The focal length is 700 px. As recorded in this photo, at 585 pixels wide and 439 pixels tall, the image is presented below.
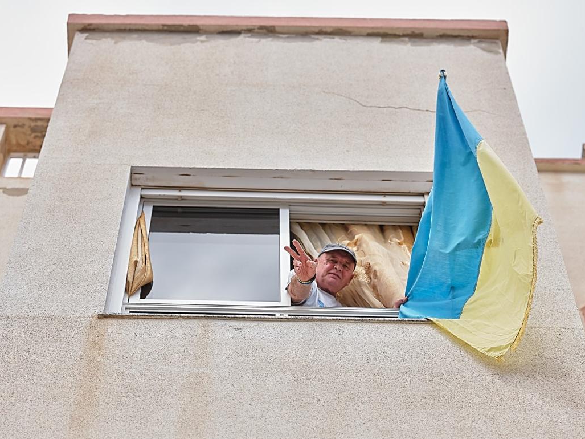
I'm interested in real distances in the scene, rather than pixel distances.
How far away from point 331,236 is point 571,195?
3362mm

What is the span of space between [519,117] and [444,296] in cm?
213

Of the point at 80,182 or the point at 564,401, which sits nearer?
the point at 564,401

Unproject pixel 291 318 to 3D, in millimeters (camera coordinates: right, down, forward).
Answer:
(-7, 594, 4189)

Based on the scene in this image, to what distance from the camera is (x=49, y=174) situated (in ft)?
16.5

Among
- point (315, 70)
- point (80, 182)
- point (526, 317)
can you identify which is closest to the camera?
point (526, 317)

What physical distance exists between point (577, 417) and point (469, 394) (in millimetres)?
596

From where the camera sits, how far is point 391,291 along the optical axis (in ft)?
16.1

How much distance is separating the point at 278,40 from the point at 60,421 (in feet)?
13.1

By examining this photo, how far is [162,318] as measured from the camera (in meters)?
4.16

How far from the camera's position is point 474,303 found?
4.21 meters

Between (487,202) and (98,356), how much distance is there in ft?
8.36

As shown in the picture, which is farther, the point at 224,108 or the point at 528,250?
the point at 224,108

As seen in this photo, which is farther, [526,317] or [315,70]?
[315,70]

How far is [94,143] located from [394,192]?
2331mm

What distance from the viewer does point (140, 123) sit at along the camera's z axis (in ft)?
18.0

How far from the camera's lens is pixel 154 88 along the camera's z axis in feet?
19.1

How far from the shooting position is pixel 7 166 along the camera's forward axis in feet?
22.6

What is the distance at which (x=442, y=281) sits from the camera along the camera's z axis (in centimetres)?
442

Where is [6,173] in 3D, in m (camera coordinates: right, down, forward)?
(-2.85, -0.46, 6.86)

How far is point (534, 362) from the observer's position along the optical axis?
4.12 meters

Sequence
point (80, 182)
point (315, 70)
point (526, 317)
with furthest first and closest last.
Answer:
point (315, 70) → point (80, 182) → point (526, 317)

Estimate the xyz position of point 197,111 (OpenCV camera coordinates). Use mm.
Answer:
(-775, -879, 5656)
